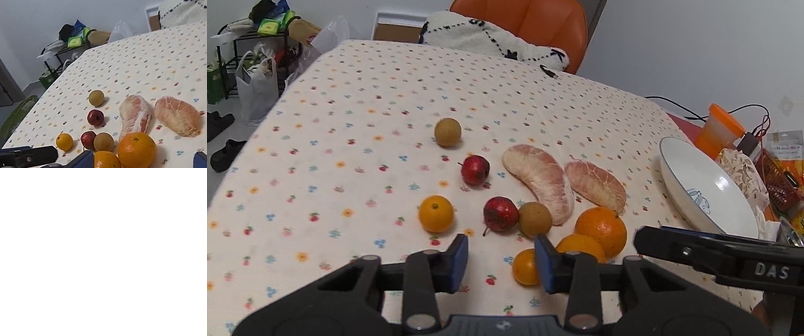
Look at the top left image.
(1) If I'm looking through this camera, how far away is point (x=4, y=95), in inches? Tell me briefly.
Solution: From the viewpoint of this photo, point (x=4, y=95) is 113.2 inches away.
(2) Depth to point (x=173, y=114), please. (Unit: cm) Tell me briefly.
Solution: Point (x=173, y=114) appears at a camera distance of 24.4 centimetres.
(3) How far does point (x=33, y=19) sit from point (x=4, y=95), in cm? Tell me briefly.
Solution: Point (x=33, y=19) lies at a distance from point (x=4, y=95) of about 124.8 centimetres.
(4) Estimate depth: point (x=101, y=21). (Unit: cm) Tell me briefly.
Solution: From where the picture was taken, point (x=101, y=21) is about 193.2 centimetres away.
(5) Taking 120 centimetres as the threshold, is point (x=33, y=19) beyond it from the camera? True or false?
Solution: True.
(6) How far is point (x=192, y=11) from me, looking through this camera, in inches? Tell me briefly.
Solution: The range from the camera to point (x=192, y=11) is 30.4 inches.
